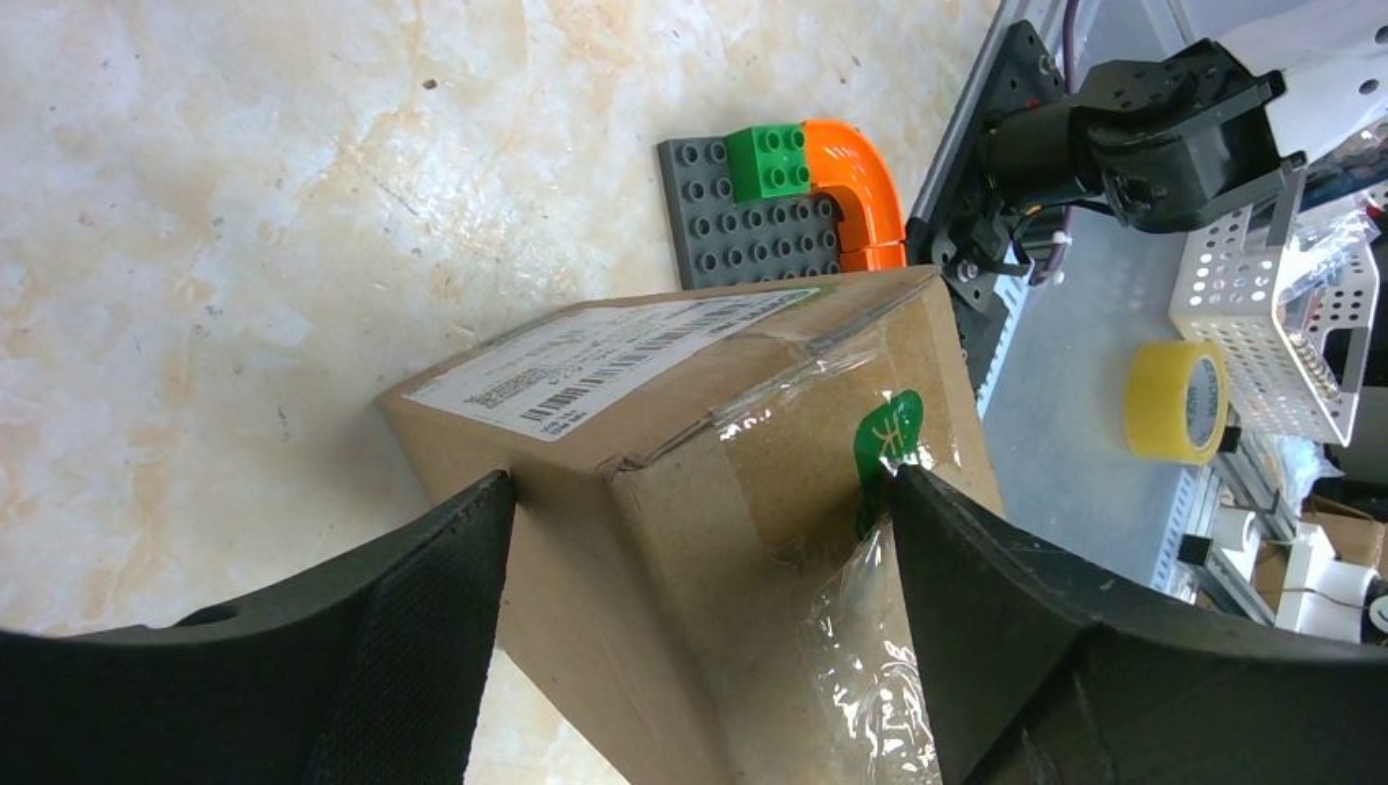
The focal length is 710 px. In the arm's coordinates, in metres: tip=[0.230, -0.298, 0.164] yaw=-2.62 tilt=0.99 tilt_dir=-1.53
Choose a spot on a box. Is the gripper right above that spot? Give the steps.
Box: at (691, 416)
Spot straight below the gripper: (706, 484)
Error right in the picture ≈ -0.017 m
Error up in the picture ≈ 0.016 m
Picture right, in the arm's axes = (cos(yaw), sin(yaw)) = (cos(-2.62), sin(-2.62)) = (-0.867, -0.498)
Picture up, in the arm's axes = (-sin(yaw), cos(yaw)) = (0.498, -0.867)
Move = error right * picture right + error up * picture up = -0.017 * (-0.867, -0.498) + 0.016 * (0.498, -0.867) = (0.023, -0.005) m
Target = tip + move = (0.230, -0.298) + (0.023, -0.005) = (0.253, -0.303) m
Length of the move = sqrt(0.023^2 + (-0.005)^2) = 0.024 m
Lined up (within 0.02 m)? 0.024 >= 0.02, so no
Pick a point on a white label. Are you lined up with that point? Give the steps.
White label: at (537, 408)
Spot straight below the gripper: (706, 484)
Error right in the picture ≈ -0.025 m
Error up in the picture ≈ 0.015 m
Picture right, in the arm's axes = (cos(yaw), sin(yaw)) = (cos(-2.62), sin(-2.62)) = (-0.867, -0.498)
Picture up, in the arm's axes = (-sin(yaw), cos(yaw)) = (0.498, -0.867)
Move = error right * picture right + error up * picture up = -0.025 * (-0.867, -0.498) + 0.015 * (0.498, -0.867) = (0.029, -0.001) m
Target = tip + move = (0.230, -0.298) + (0.029, -0.001) = (0.259, -0.299) m
Length of the move = sqrt(0.029^2 + (-0.001)^2) = 0.029 m
Lined up (within 0.02 m)? 0.029 >= 0.02, so no
